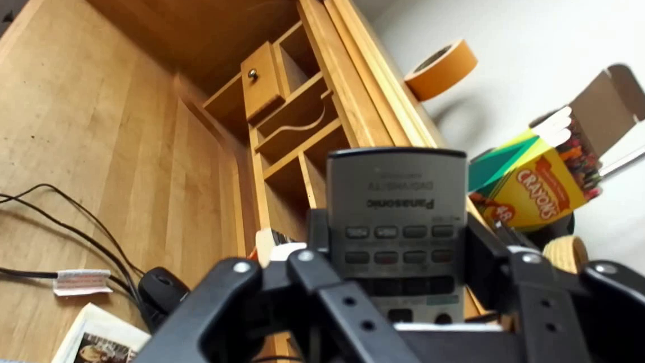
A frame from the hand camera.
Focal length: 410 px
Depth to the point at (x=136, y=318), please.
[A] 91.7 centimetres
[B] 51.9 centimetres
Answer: [B]
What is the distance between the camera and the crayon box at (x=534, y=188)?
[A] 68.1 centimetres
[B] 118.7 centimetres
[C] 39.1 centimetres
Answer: [C]
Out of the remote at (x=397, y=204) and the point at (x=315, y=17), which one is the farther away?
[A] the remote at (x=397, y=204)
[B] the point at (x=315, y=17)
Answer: [B]
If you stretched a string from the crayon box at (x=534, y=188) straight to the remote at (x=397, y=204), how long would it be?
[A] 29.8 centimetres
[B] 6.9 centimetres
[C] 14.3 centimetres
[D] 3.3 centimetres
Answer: [A]
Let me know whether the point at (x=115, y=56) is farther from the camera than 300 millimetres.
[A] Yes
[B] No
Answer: [A]
